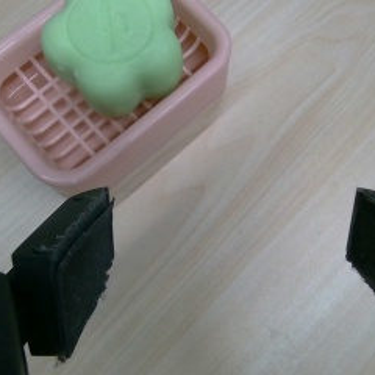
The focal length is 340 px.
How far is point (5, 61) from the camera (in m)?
0.171
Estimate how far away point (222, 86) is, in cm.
19.3
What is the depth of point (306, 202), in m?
0.194
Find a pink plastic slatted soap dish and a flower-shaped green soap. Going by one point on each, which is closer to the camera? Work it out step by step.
Pink plastic slatted soap dish: pixel (197, 86), depth ≈ 17.0 cm
Flower-shaped green soap: pixel (109, 48), depth ≈ 14.9 cm
Comparison: 14.9 < 17.0
Closer: flower-shaped green soap
